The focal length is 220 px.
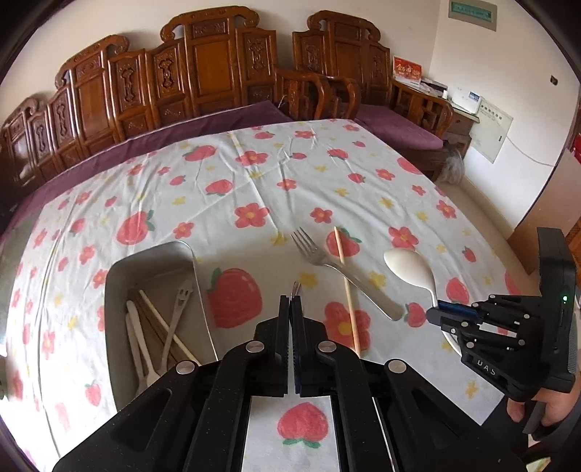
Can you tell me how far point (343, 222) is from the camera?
338 mm

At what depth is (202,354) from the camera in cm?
21.0

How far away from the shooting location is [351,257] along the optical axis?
0.297 metres

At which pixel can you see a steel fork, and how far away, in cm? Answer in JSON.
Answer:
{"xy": [320, 261], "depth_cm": 29.0}

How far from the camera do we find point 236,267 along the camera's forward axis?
282 millimetres

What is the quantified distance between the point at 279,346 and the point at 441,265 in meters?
0.320

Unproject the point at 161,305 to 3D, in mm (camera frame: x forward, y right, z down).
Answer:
(240, -160, 72)

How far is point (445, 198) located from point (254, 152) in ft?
1.458

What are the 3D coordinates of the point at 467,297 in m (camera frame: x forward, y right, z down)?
(0.257, 0.273, 0.078)

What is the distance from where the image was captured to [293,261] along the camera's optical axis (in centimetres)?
29.1

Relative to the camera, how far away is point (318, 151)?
47.9cm

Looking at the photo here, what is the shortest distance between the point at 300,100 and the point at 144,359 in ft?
3.197

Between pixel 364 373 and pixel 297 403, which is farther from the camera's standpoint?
pixel 297 403

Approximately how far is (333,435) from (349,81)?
94.0 centimetres

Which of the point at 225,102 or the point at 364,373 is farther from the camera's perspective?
the point at 225,102

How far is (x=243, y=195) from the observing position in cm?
36.9

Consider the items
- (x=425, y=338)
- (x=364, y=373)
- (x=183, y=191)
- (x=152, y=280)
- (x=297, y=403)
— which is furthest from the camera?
(x=183, y=191)

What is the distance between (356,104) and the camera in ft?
2.187
